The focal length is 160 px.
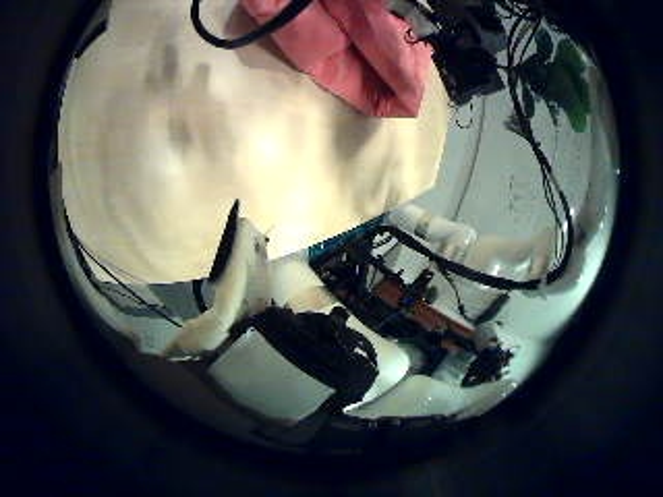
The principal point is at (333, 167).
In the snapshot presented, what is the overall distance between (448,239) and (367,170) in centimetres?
35.5

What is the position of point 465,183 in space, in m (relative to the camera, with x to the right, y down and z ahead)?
(0.987, 0.117, 0.956)

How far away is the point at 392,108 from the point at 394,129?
0.12m

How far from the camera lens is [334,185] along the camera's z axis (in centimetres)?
28.7

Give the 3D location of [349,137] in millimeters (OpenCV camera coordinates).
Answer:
(27, -53, 275)

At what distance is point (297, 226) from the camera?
0.853 feet

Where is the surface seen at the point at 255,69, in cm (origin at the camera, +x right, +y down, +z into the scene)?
(-9.0, -11.4, 15.1)

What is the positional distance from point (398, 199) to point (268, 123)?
0.46 m

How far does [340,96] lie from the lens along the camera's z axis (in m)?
0.21

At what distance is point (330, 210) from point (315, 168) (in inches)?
3.83

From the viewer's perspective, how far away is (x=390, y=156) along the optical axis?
0.38 metres

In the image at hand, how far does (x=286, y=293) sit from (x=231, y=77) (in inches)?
12.34

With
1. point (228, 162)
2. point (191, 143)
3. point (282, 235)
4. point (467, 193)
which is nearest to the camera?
point (191, 143)

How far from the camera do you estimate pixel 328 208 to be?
294 millimetres

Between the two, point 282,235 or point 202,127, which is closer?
point 202,127

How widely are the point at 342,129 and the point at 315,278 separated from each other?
27.2cm

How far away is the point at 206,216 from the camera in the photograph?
0.16 m

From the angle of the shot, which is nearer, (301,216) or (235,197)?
(235,197)

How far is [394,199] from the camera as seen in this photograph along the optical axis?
18.64 inches

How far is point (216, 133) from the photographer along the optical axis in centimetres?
14.7

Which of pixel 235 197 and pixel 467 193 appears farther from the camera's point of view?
pixel 467 193

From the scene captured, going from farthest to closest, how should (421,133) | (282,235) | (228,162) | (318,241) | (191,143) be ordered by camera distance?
(421,133) → (318,241) → (282,235) → (228,162) → (191,143)

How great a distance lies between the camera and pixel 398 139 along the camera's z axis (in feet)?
1.27
